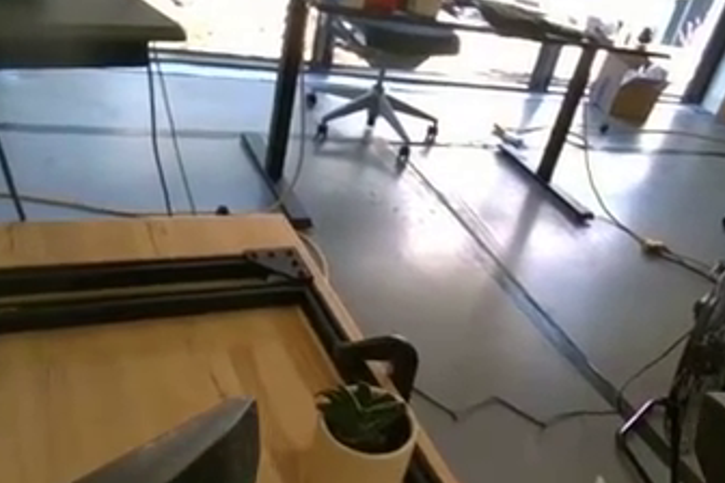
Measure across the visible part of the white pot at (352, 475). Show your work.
Physical size ≈ 7.3 cm
Edges: (307, 468), (404, 473)
Size in the image = sqrt((404 - 307)^2 + (473 - 468)^2) = 97 px
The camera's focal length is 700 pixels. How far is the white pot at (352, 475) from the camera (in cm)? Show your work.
Depth = focal length * physical size / size in the image = 700 * 7.3 / 97 = 52.7 cm
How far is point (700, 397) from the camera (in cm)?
187.1
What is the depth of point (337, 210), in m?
2.764
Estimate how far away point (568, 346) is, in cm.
239.0
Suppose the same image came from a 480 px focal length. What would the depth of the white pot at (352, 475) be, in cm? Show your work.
Depth = focal length * physical size / size in the image = 480 * 7.3 / 97 = 36.1 cm
